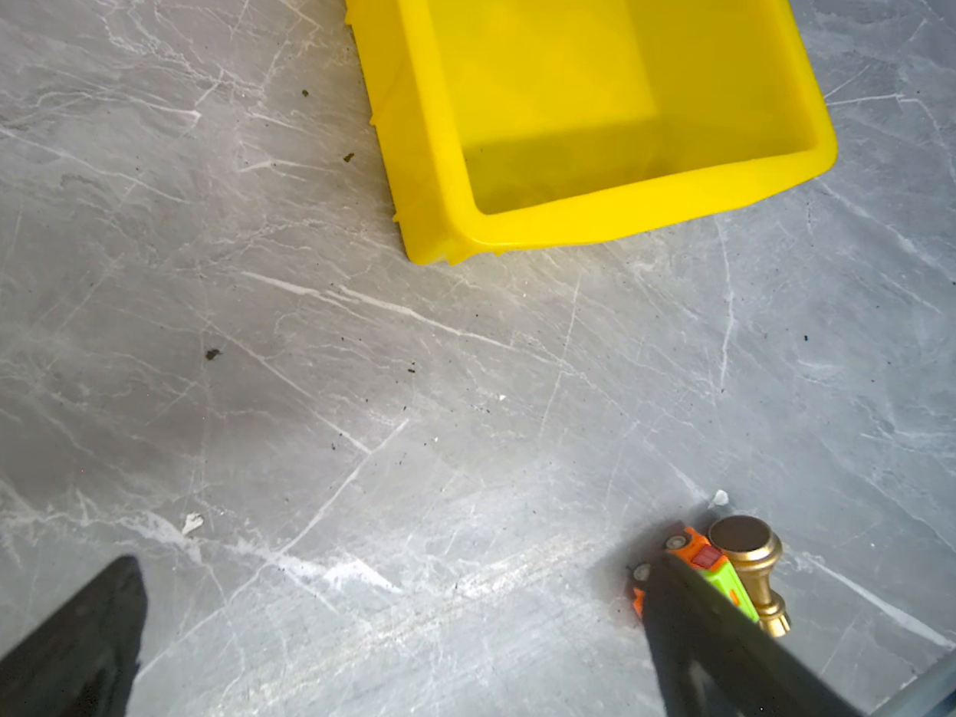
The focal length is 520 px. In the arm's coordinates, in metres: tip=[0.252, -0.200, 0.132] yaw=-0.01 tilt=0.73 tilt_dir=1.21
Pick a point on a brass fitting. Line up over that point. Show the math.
Brass fitting: pixel (741, 534)
Spot straight below the gripper: (321, 489)
Error right in the picture ≈ 0.189 m
Error up in the picture ≈ -0.023 m
Picture right, in the arm's axes = (cos(yaw), sin(yaw)) = (cos(-0.01), sin(-0.01)) = (1.000, -0.010)
Picture up, in the arm's axes = (-sin(yaw), cos(yaw)) = (0.010, 1.000)
Move = error right * picture right + error up * picture up = 0.189 * (1.000, -0.010) + (-0.023) * (0.010, 1.000) = (0.189, -0.025) m
New position = tip + move = (0.252, -0.200) + (0.189, -0.025) = (0.441, -0.225) m
Length of the move = sqrt(0.189^2 + (-0.025)^2) = 0.191 m
Already lined up (within 0.02 m)? 0.191 >= 0.02, so no
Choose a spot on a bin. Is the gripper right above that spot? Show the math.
Bin: pixel (593, 90)
Spot straight below the gripper: (321, 489)
Error right in the picture ≈ 0.136 m
Error up in the picture ≈ 0.184 m
Picture right, in the arm's axes = (cos(yaw), sin(yaw)) = (cos(-0.01), sin(-0.01)) = (1.000, -0.010)
Picture up, in the arm's axes = (-sin(yaw), cos(yaw)) = (0.010, 1.000)
Move = error right * picture right + error up * picture up = 0.136 * (1.000, -0.010) + 0.184 * (0.010, 1.000) = (0.138, 0.183) m
New position = tip + move = (0.252, -0.200) + (0.138, 0.183) = (0.390, -0.017) m
Length of the move = sqrt(0.138^2 + 0.183^2) = 0.229 m
Lined up (within 0.02 m)? 0.229 >= 0.02, so no
